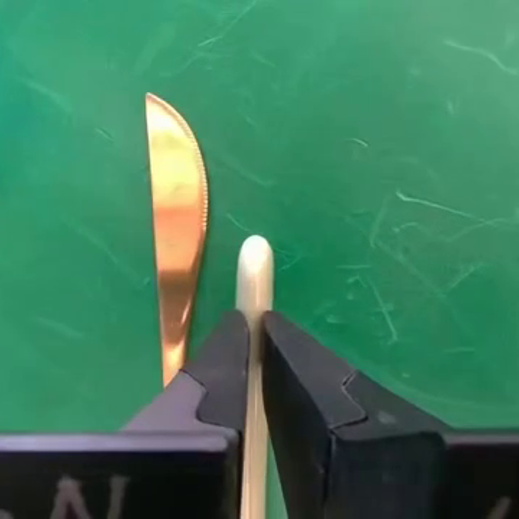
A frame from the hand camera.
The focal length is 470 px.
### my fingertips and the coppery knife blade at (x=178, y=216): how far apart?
My estimate: 3.6 cm.

